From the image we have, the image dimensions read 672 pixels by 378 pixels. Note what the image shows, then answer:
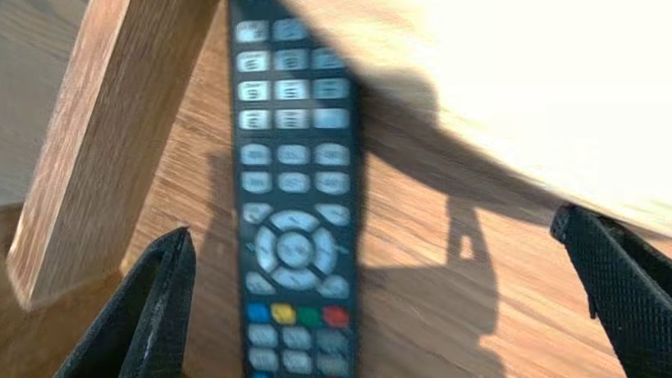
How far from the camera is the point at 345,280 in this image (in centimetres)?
21.2

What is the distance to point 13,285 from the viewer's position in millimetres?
195

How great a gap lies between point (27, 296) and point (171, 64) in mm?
112

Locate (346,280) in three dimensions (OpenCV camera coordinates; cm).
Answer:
(0.4, 3.7, 21.2)

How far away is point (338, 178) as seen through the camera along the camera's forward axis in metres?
0.21

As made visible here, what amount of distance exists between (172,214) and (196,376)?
7.9cm

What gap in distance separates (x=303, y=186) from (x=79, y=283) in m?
0.11

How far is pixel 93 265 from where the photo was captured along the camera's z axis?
0.23 metres

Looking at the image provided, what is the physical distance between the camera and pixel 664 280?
0.09 metres

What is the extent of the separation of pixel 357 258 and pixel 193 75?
0.363 feet

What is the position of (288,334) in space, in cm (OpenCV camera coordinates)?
(-2.0, 6.1, 21.5)

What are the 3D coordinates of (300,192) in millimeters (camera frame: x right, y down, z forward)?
(-15, 2, 212)

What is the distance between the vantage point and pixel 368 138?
0.755ft

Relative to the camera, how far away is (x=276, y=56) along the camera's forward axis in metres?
0.21

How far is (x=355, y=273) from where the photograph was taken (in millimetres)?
216

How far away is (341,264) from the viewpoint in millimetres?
212
